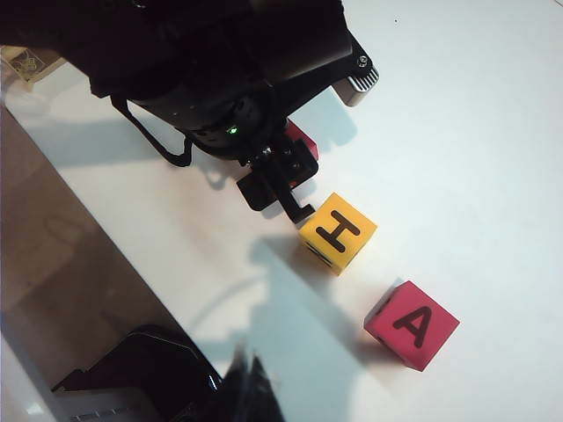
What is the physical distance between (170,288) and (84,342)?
2.946ft

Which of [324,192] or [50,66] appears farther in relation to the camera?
[50,66]

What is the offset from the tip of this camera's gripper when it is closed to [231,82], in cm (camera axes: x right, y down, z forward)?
(-1.6, -9.5, 8.5)

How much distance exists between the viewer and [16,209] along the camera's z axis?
4.061 feet

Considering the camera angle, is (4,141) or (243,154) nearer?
(243,154)

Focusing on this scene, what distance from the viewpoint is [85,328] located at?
112.4cm

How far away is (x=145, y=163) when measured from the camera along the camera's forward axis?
17.05 inches

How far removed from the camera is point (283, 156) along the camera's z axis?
27.8 cm

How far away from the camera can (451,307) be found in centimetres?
37.2

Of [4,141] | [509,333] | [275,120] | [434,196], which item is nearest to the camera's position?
[275,120]

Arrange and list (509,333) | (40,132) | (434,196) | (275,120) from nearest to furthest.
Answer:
(275,120)
(509,333)
(434,196)
(40,132)

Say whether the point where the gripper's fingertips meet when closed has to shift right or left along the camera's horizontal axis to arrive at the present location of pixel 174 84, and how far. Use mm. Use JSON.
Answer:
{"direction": "left", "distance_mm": 39}

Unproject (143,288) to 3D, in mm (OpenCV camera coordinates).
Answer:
(-404, 225, 1138)

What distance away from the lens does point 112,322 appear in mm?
1124

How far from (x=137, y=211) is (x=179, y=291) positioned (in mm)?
97

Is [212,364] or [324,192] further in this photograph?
[324,192]

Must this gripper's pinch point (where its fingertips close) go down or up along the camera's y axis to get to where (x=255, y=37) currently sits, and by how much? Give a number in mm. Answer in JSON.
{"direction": "up", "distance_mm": 108}

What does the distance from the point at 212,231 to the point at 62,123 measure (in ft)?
0.720

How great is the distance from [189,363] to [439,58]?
843 millimetres

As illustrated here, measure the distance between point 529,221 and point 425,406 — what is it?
201mm

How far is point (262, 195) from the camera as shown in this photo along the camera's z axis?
0.294m

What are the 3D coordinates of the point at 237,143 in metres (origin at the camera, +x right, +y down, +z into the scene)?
(-0.032, -0.043, 0.262)

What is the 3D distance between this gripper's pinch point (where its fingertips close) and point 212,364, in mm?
299

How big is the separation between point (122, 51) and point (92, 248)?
1.169 metres

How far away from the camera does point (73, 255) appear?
46.59 inches

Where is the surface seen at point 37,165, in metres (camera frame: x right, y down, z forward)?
(-0.790, -0.140, 1.275)

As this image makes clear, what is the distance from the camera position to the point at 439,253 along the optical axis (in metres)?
0.387
